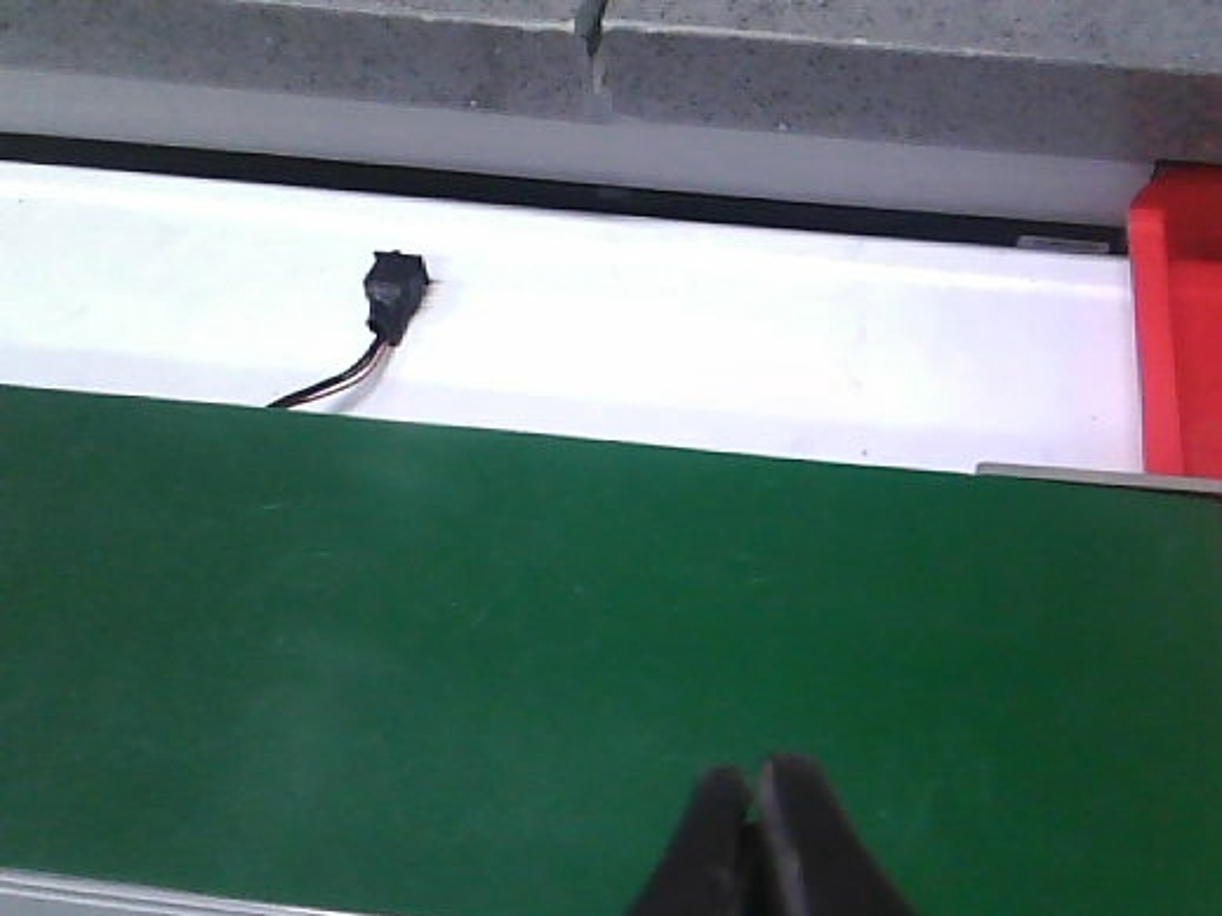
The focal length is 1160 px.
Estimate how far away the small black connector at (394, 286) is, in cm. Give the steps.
Physical size ≈ 3.6 cm
Edges: (375, 333), (408, 254)
Size in the image = √((408 - 375)² + (333 - 254)²) = 86 px
Distance = focal length × physical size / size in the image = 1160 × 3.6 / 86 = 48.6 cm
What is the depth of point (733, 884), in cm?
9.0
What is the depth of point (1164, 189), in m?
0.458
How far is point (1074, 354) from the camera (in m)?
0.462
